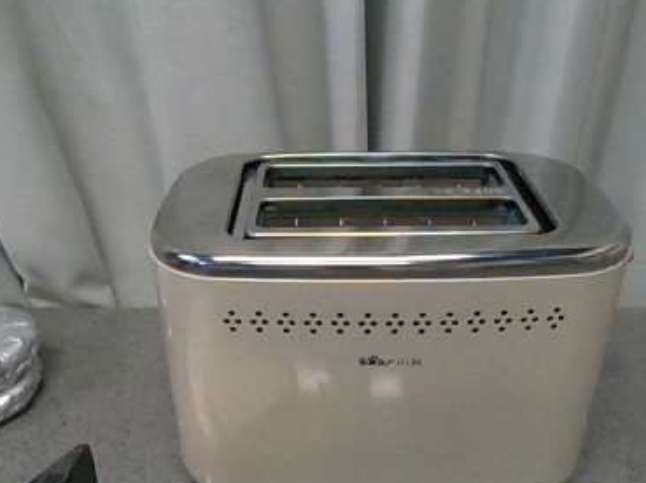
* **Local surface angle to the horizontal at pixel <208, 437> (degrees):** 90
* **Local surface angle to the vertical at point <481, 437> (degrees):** 1
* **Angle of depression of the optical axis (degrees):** 26
